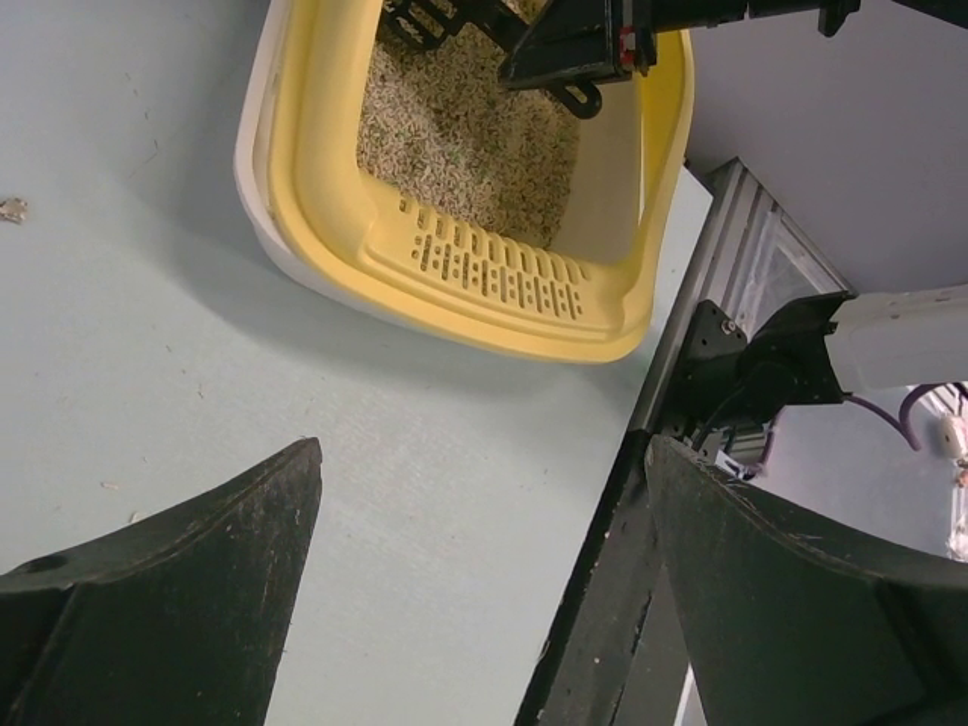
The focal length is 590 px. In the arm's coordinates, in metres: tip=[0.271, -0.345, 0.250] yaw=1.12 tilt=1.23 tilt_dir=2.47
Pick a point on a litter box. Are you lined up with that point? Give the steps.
Litter box: pixel (351, 238)
Where the gripper would land if lowered vertically: (284, 498)
Gap right in the image ≈ 0.004 m
Gap up in the image ≈ 0.123 m
Image right, in the arm's axes = (cos(yaw), sin(yaw)) = (cos(1.12), sin(1.12)) = (0.436, 0.900)
Image up, in the arm's axes = (-sin(yaw), cos(yaw)) = (-0.900, 0.436)
Move = gap right × image right + gap up × image up = 0.004 × (0.436, 0.900) + 0.123 × (-0.900, 0.436) = (-0.109, 0.057) m
New position = tip + move = (0.271, -0.345) + (-0.109, 0.057) = (0.162, -0.288) m
Distance to move = √((-0.109)² + 0.057²) = 0.123 m
Lined up (within 0.02 m)? 0.123 ≥ 0.02, so no
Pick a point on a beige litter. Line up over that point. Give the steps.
Beige litter: pixel (481, 152)
Where the gripper would land if lowered vertically: (284, 498)
Gap right in the image ≈ 0.121 m
Gap up in the image ≈ 0.264 m
Image right, in the arm's axes = (cos(yaw), sin(yaw)) = (cos(1.12), sin(1.12)) = (0.436, 0.900)
Image up, in the arm's axes = (-sin(yaw), cos(yaw)) = (-0.900, 0.436)
Move = gap right × image right + gap up × image up = 0.121 × (0.436, 0.900) + 0.264 × (-0.900, 0.436) = (-0.185, 0.224) m
New position = tip + move = (0.271, -0.345) + (-0.185, 0.224) = (0.086, -0.121) m
Distance to move = √((-0.185)² + 0.224²) = 0.291 m
Lined up already (within 0.02 m)? 0.291 ≥ 0.02, so no
